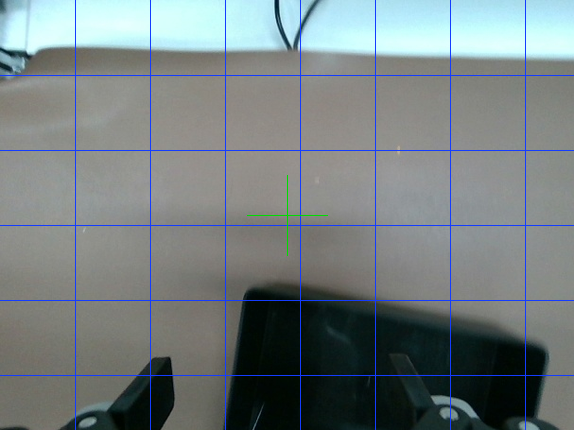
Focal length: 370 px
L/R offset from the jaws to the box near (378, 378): 11.2 cm to the right
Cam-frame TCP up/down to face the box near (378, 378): down
